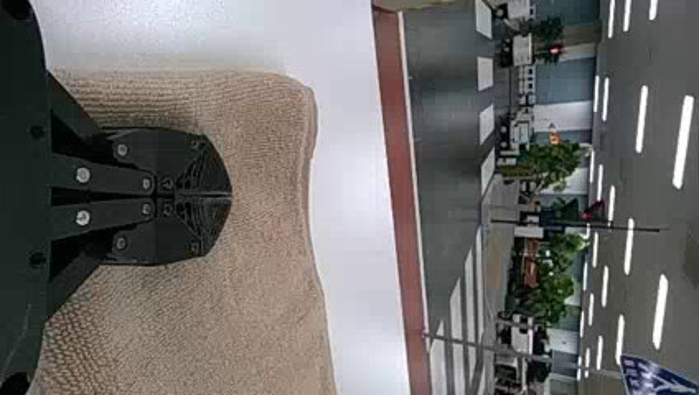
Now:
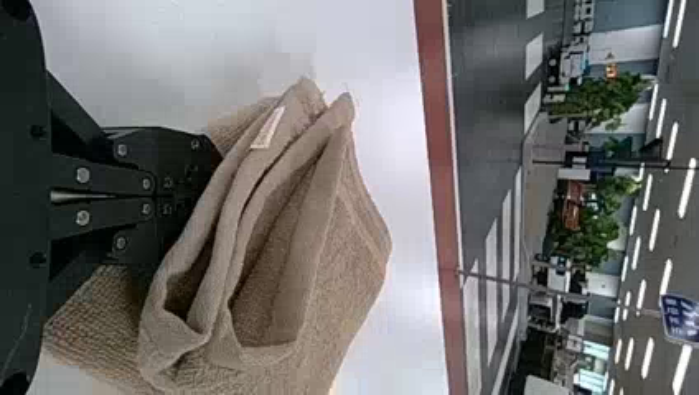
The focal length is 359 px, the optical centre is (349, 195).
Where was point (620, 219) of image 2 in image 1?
[574, 275]
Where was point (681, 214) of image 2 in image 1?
[627, 271]
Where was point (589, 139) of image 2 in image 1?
[540, 199]
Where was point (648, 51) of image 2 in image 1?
[583, 123]
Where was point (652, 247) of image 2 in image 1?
[604, 303]
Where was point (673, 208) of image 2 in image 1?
[619, 265]
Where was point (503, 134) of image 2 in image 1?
[462, 195]
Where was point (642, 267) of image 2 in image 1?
[597, 323]
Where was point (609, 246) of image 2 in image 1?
[566, 302]
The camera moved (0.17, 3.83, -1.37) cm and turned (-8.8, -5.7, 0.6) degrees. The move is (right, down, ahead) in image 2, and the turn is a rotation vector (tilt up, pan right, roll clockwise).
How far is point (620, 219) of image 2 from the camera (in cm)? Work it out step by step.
In image 1: (574, 275)
Lens distortion: small
With the camera's turn undone = (574, 275) rotated by (8.8, 5.7, -0.6) degrees = (622, 220)
Parallax in x = 622 - 620 = 2 px, too small to triangulate
Depth by eye: about 716.9 cm
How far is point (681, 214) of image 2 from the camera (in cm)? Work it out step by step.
In image 1: (627, 271)
Lens distortion: small
With the camera's turn undone = (627, 271) rotated by (8.8, 5.7, -0.6) degrees = (683, 216)
Parallax in x = 683 - 681 = 2 px, too small to triangulate
Depth by eye: about 616.2 cm
